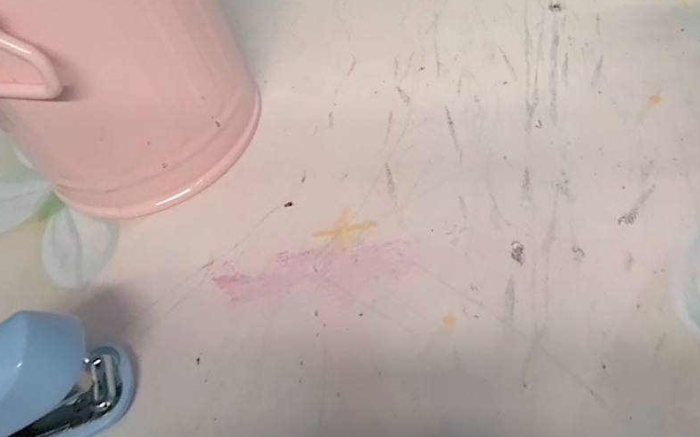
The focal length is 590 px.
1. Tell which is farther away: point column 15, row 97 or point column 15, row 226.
point column 15, row 226
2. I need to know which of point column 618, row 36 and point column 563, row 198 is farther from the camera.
point column 618, row 36
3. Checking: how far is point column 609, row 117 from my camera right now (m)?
0.225
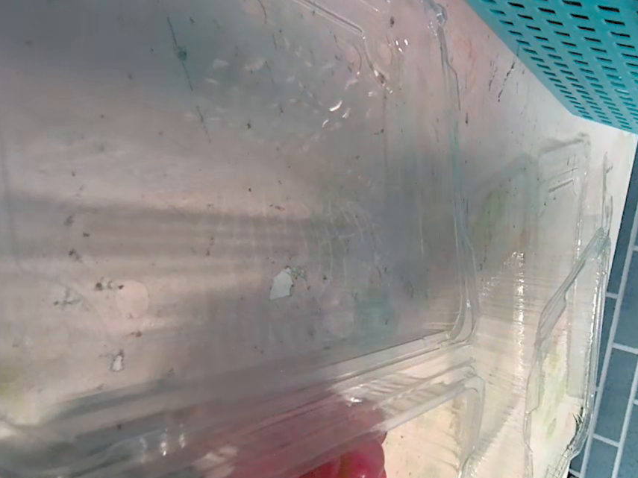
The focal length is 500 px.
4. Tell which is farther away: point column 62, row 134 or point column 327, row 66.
point column 327, row 66
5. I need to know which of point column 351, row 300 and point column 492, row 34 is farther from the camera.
point column 492, row 34
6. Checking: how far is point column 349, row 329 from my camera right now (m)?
0.213
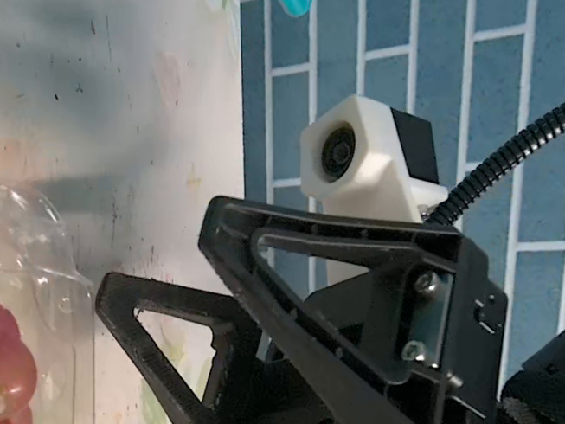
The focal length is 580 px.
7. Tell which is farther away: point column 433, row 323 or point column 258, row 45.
point column 258, row 45
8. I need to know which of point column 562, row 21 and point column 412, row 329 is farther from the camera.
point column 562, row 21
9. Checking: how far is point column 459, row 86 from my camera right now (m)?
0.556
